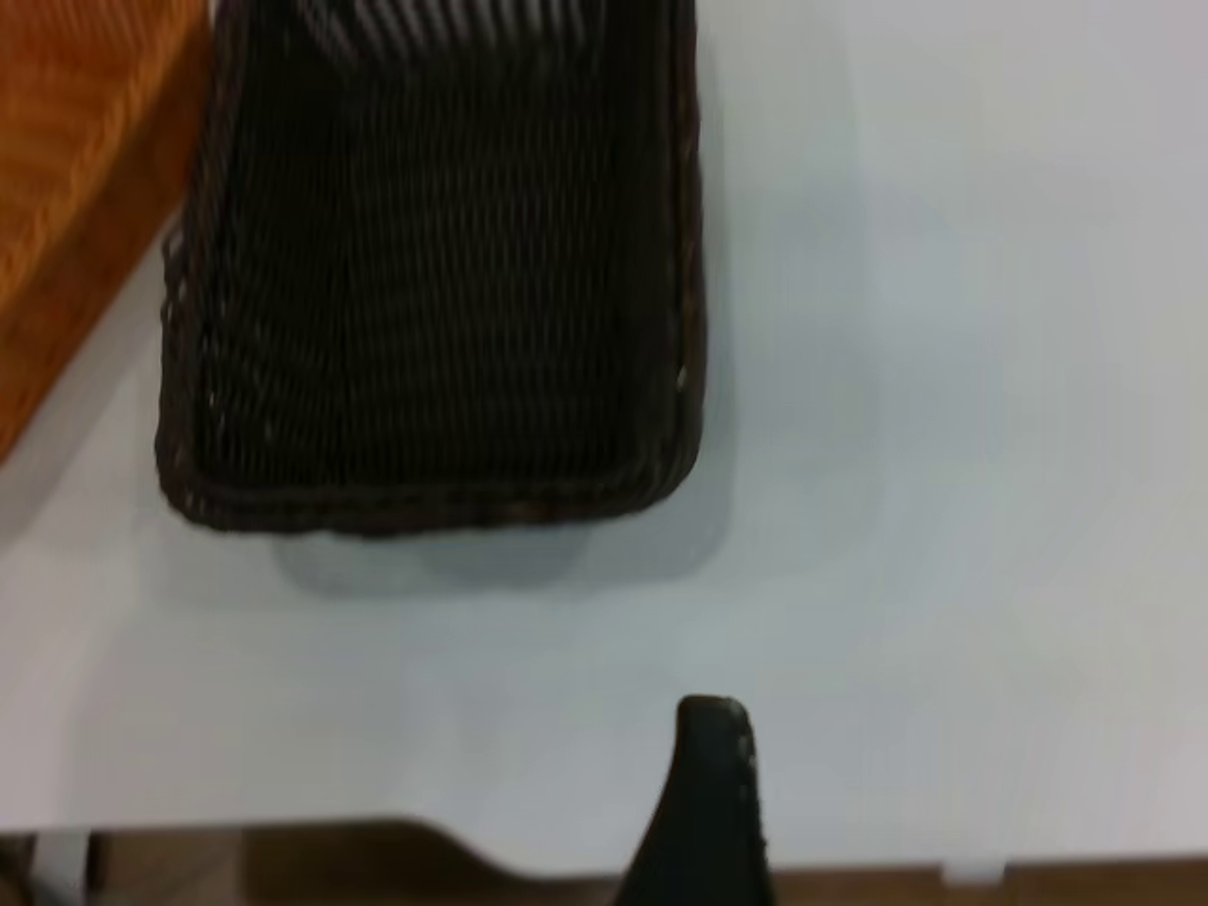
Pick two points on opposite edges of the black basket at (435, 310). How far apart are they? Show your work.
True size ≈ 21.1 cm
Edge pixels: (167, 267), (701, 267)
Size in the image = 701 - 167 = 534 px
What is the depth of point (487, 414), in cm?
50.3
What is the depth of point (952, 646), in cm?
44.0
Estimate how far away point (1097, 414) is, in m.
0.46
